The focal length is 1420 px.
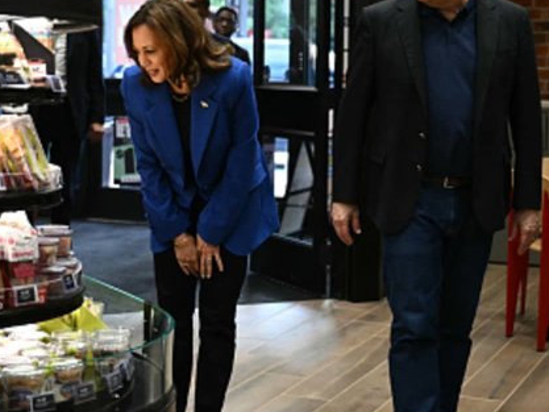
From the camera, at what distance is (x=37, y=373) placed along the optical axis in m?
2.98

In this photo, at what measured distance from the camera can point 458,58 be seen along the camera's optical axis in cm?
425

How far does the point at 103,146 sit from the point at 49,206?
7.96m

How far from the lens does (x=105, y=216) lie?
1091 centimetres

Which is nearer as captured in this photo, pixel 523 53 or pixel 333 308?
pixel 523 53

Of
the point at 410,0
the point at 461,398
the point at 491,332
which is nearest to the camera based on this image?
the point at 410,0

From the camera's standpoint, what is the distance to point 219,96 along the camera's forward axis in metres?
4.27

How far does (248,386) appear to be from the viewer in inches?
224

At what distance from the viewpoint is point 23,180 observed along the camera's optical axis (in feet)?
9.80

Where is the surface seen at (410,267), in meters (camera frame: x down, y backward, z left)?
(0.18, -4.24, -0.40)

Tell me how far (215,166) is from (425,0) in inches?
31.7

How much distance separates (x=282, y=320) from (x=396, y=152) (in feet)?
9.75

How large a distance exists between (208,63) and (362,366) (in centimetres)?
222

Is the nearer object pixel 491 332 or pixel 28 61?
pixel 28 61

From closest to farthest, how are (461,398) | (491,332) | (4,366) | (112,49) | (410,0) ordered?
(4,366) < (410,0) < (461,398) < (491,332) < (112,49)

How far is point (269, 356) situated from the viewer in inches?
246

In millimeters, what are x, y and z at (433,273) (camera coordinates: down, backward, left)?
(201, -4265, -477)

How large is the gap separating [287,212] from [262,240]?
3.87 meters

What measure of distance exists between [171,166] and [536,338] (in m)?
2.99

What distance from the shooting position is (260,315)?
7201 mm

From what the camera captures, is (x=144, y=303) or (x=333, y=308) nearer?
(x=144, y=303)

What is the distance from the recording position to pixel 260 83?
825 centimetres

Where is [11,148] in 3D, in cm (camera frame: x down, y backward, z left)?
(-12, -300, 56)
